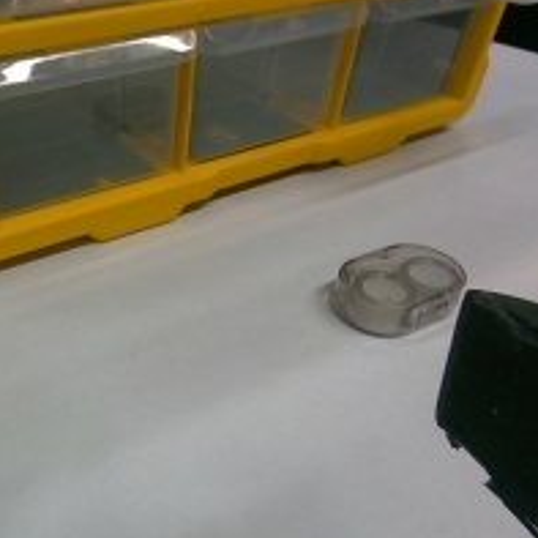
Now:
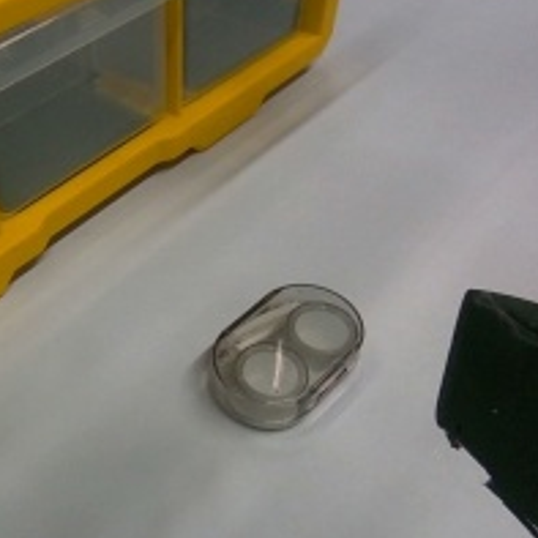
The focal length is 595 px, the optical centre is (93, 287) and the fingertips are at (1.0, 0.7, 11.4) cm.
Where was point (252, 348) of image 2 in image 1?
[372, 274]
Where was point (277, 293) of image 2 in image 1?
[396, 247]
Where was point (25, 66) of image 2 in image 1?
[242, 42]
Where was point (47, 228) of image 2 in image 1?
[217, 180]
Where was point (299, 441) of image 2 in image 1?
[399, 347]
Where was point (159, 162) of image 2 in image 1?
[309, 162]
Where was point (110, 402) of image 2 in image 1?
[247, 296]
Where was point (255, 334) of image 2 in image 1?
[375, 267]
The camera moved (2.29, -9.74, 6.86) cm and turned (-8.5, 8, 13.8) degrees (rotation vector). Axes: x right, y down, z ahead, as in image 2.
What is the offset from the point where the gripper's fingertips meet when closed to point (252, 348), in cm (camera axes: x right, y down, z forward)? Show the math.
Same point in image 1: (372, 274)
Lens distortion: small
Corrected for the turn = (372, 274) rotated by (8.5, -8, -13.8) degrees = (261, 134)
Disparity in y = 134 − 348 = -214 px
Pixels from centre = 134 − 287 = -153 px
Depth = (focal length × move down − pixels from centre × move ahead) ÷ disparity = (595 × (-9.74) − (-153) × 6.86) ÷ (-214) = (-5795.3 − (-1049.58)) ÷ (-214) = -4745.72 ÷ (-214) = 22.2 cm
Right of the camera = (x − centre x) × depth ÷ focal length = (252 − 93) × 22.2 ÷ 595 = 5.9 cm
Down from the camera = (y − centre y) × depth ÷ focal length = (348 − 287) × 22.2 ÷ 595 = 2.3 cm
From the fingertips = (right, down, depth) − fingertips = (5.9, 2.3, 22.2) − (1.0, 0.7, 11.4) = (4.9, 1.6, 10.8) cm
Between the fingers? no
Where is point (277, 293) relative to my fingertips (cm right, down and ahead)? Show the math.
Same point in image 1: (396, 247)
Lens distortion: small
Corrected for the turn = (396, 247) rotated by (8.5, -8, -13.8) degrees = (278, 102)
Disparity in y = 102 − 293 = -191 px
Pixels from centre = 102 − 287 = -185 px
Depth = (focal length × move down − pixels from centre × move ahead) ÷ disparity = (595 × (-9.74) − (-185) × 6.86) ÷ (-191) = (-5795.3 − (-1269.1)) ÷ (-191) = -4526.2 ÷ (-191) = 23.7 cm
Right of the camera = (x − centre x) × depth ÷ focal length = (277 − 93) × 23.7 ÷ 595 = 7.3 cm
Down from the camera = (y − centre y) × depth ÷ focal length = (293 − 287) × 23.7 ÷ 595 = 0.2 cm
From the fingertips = (right, down, depth) − fingertips = (7.3, 0.2, 23.7) − (1.0, 0.7, 11.4) = (6.3, -0.5, 12.3) cm
Between the fingers? no
